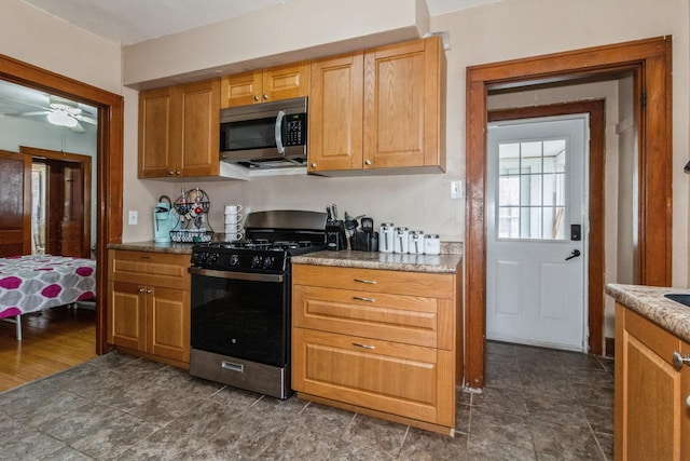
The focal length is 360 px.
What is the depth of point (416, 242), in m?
2.250
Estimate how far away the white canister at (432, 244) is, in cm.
221.1
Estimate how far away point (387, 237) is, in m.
2.318
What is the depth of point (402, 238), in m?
2.273
